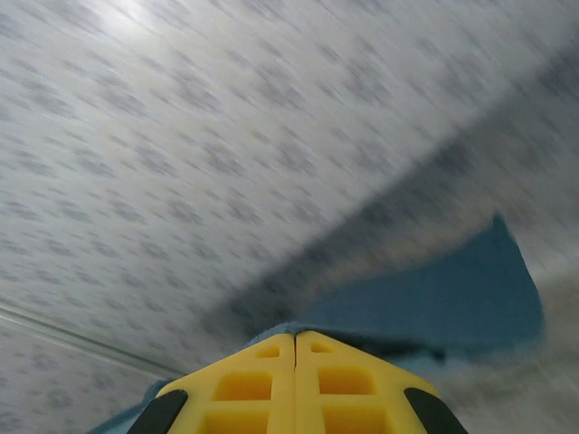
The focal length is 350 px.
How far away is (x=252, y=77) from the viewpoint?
0.35 m

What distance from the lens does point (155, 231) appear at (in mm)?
529

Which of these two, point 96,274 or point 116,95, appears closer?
point 116,95

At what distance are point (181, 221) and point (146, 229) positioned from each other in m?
0.06

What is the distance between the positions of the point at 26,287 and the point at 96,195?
37.2 cm

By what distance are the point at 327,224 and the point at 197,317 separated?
0.38m

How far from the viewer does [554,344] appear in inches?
16.40

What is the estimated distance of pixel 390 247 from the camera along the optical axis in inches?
19.53

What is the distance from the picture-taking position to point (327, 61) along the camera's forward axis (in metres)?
0.33

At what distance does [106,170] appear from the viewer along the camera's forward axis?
1.485 ft

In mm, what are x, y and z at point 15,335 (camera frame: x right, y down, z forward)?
(-594, 256, 755)

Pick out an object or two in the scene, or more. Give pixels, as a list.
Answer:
- cloth (434,303)

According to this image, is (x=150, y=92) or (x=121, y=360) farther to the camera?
(x=121, y=360)

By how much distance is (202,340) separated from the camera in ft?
2.54

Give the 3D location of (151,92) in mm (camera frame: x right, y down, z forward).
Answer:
(-146, -131, 369)

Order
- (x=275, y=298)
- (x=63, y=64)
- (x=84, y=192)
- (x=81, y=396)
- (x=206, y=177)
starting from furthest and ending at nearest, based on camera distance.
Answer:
(x=81, y=396) → (x=275, y=298) → (x=84, y=192) → (x=206, y=177) → (x=63, y=64)

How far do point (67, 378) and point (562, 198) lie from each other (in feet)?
3.15

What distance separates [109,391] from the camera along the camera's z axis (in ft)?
2.63
